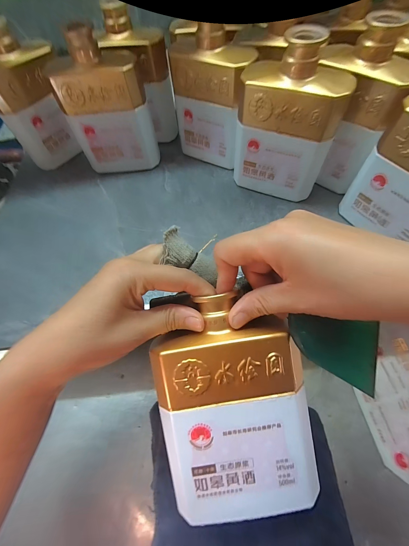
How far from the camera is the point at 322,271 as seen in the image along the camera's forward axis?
5.05 inches

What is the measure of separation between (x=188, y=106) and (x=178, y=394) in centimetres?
35.5

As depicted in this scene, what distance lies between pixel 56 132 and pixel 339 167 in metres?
0.427

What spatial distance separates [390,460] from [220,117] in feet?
1.587

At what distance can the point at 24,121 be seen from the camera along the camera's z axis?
336 millimetres

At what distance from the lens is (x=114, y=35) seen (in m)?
0.306

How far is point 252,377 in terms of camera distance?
16.7 cm

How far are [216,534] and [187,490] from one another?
62 millimetres

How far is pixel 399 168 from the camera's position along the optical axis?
0.758 feet

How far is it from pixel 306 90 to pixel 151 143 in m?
0.224

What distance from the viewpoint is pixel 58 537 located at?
0.908ft

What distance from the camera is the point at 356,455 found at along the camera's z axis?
0.296 metres

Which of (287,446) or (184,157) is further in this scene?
(184,157)

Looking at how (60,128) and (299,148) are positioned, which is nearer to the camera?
(299,148)

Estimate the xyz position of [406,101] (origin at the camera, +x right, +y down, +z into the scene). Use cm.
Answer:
(17.8, -15.1, 20.8)

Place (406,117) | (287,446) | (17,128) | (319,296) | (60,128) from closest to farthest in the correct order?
(319,296), (287,446), (406,117), (17,128), (60,128)

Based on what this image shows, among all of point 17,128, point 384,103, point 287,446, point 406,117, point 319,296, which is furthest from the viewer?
point 17,128

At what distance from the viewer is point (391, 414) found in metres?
0.311

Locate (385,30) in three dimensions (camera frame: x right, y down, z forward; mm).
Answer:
(167, -224, 219)

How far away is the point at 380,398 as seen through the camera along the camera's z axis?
0.319 meters

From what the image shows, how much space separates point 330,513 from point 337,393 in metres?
0.157

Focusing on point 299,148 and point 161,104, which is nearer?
point 299,148

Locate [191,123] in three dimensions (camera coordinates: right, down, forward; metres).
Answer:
(-0.018, -0.219, 0.346)
